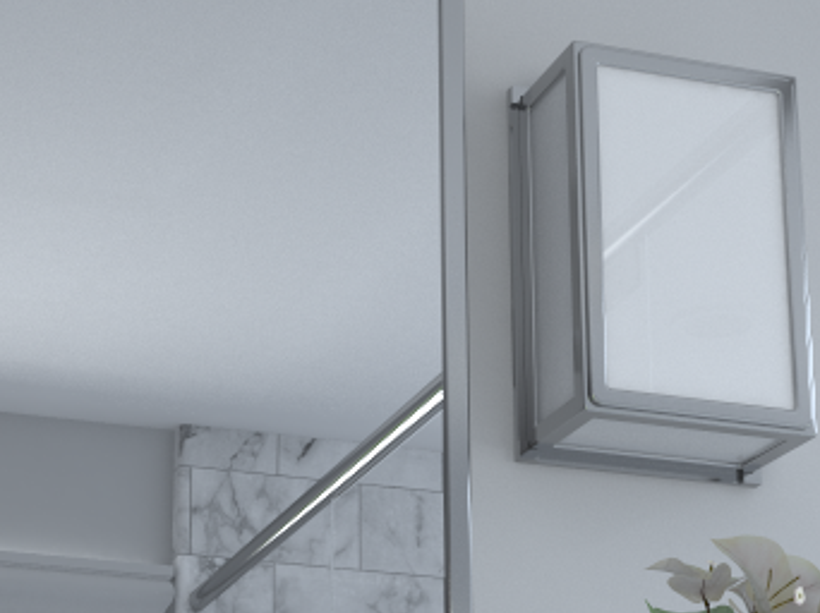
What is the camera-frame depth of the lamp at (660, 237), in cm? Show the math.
Edges: (660, 56), (660, 473)
Actual size across the line of sight ≈ 27.4 cm
Apparent size = 473 - 56 = 417 px
Focal length ≈ 2130 px
Distance from the camera = focal length · actual size / apparent size = 2130 · 27.4 / 417 = 140.0 cm
